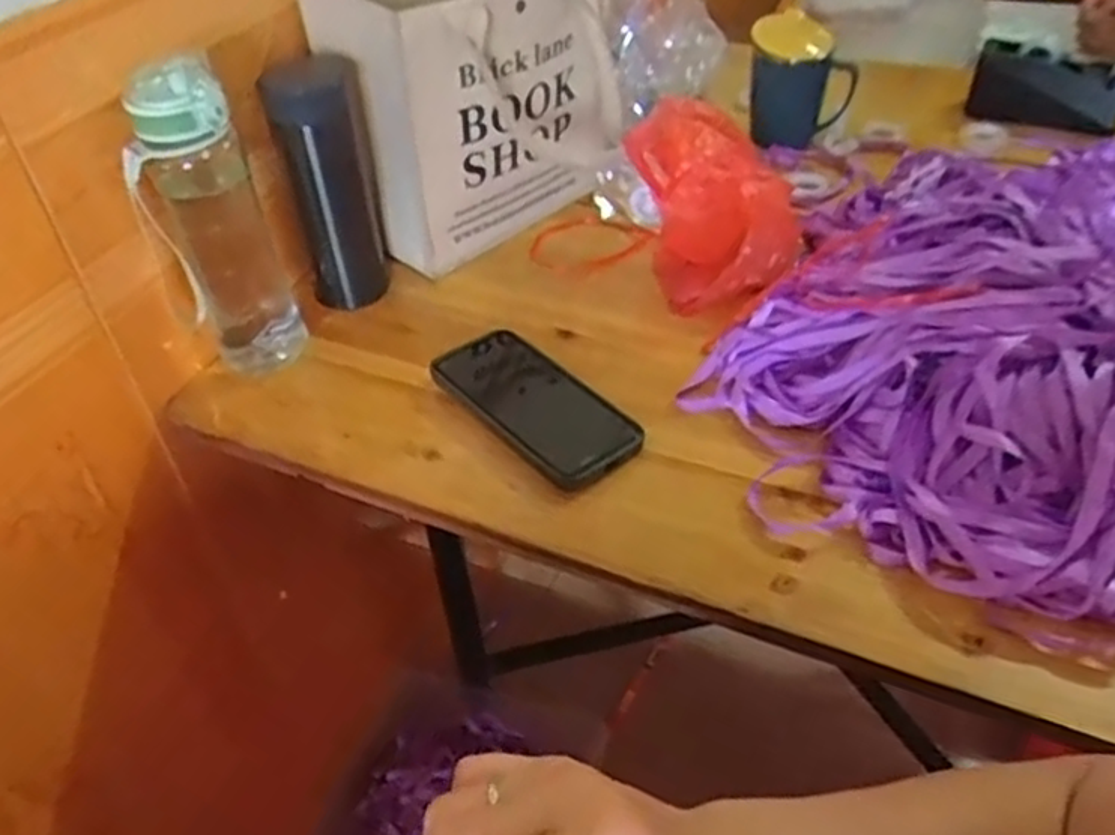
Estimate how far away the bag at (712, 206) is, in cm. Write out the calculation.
Opposite edges: (668, 98), (723, 304)
Real span ≈ 17.1 cm
Apparent span = √((723 - 668)² + (304 - 98)²) = 213 px
Focal length ≈ 880 px
Distance = focal length · real span / apparent span = 880 · 17.1 / 213 = 70.6 cm
